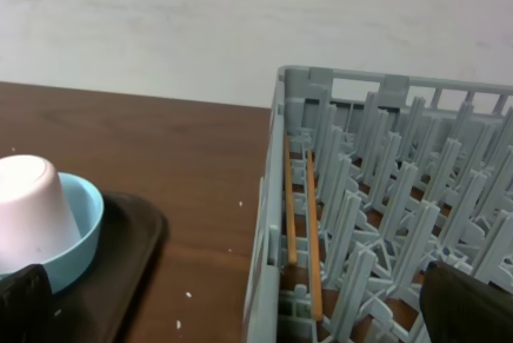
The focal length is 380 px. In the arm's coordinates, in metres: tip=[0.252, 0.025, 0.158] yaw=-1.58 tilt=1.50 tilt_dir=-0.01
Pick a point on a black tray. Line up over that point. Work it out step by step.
Black tray: pixel (91, 305)
Spot straight below the gripper: below the image
Gap right in the image ≈ -0.095 m
Gap up in the image ≈ 0.124 m
Image right, in the arm's axes = (cos(yaw), sin(yaw)) = (cos(-1.58), sin(-1.58)) = (-0.009, -1.000)
Image up, in the arm's axes = (-sin(yaw), cos(yaw)) = (1.000, -0.009)
Move = gap right · image right + gap up · image up = -0.095 · (-0.009, -1.000) + 0.124 · (1.000, -0.009) = (0.125, 0.094) m
Target = tip + move = (0.252, 0.025) + (0.125, 0.094) = (0.377, 0.119) m
Length of the move = √(0.125² + 0.094²) = 0.156 m
Lined up already (within 0.02 m)? 0.156 ≥ 0.02, so no
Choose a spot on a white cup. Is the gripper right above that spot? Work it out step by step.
White cup: pixel (22, 217)
Spot straight below the gripper: below the image
Gap right in the image ≈ -0.133 m
Gap up in the image ≈ 0.133 m
Image right, in the arm's axes = (cos(yaw), sin(yaw)) = (cos(-1.58), sin(-1.58)) = (-0.009, -1.000)
Image up, in the arm's axes = (-sin(yaw), cos(yaw)) = (1.000, -0.009)
Move = gap right · image right + gap up · image up = -0.133 · (-0.009, -1.000) + 0.133 · (1.000, -0.009) = (0.134, 0.132) m
Target = tip + move = (0.252, 0.025) + (0.134, 0.132) = (0.386, 0.157) m
Length of the move = √(0.134² + 0.132²) = 0.188 m
Lined up (within 0.02 m)? 0.188 ≥ 0.02, so no
